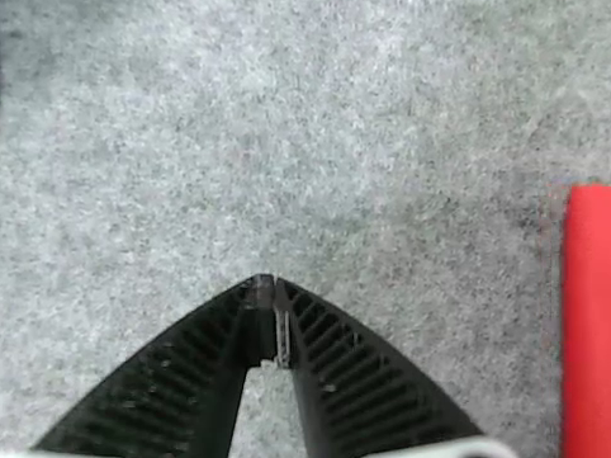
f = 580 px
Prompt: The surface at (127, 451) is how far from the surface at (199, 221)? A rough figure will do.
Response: 7 centimeters.

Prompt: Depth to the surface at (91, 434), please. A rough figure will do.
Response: 8 centimeters.

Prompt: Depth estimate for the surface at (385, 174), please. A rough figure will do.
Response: 15 centimeters.

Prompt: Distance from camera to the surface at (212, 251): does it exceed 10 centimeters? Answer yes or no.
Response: Yes.

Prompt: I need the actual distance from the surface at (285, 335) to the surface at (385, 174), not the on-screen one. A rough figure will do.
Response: 6 centimeters.

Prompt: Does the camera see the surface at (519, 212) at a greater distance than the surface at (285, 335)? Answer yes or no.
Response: Yes.

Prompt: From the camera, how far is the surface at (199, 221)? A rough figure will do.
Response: 15 centimeters.

